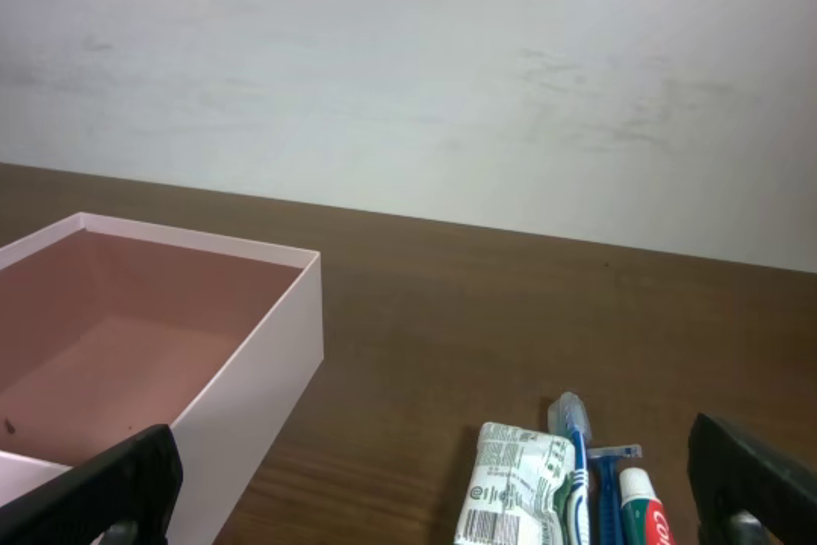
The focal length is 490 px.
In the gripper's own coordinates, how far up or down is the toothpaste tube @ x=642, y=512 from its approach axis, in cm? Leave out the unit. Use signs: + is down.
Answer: 15.1
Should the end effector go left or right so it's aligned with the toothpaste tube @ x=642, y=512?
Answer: right
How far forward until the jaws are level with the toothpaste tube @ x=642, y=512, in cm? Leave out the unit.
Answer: 10.9
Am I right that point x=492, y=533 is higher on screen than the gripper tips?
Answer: no
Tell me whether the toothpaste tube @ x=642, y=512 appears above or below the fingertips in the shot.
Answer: below
